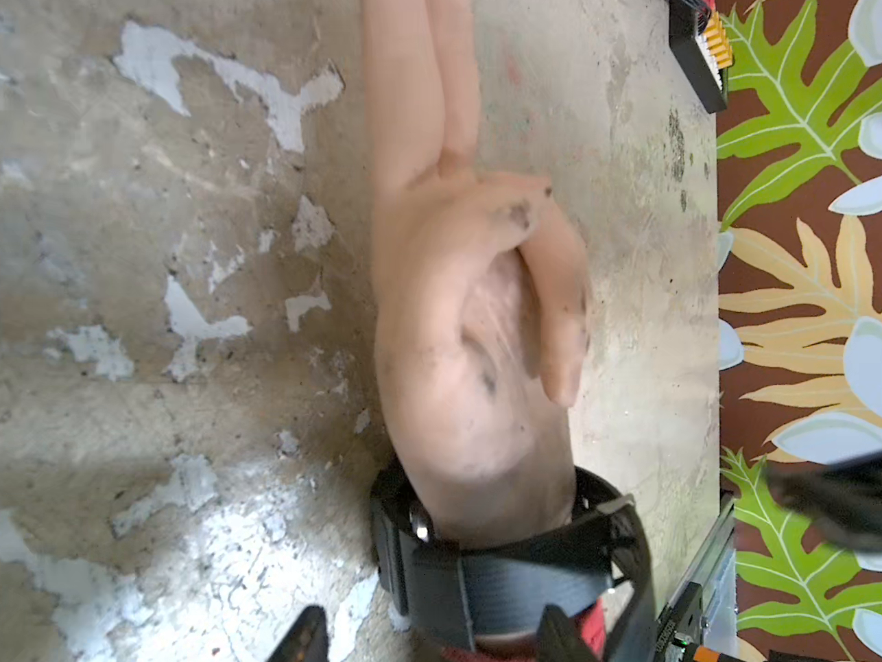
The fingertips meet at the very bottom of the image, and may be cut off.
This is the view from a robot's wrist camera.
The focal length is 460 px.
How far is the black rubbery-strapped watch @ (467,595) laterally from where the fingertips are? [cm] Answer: 0.8 cm to the right
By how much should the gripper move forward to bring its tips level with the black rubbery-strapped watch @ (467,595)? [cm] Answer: 1.8 cm
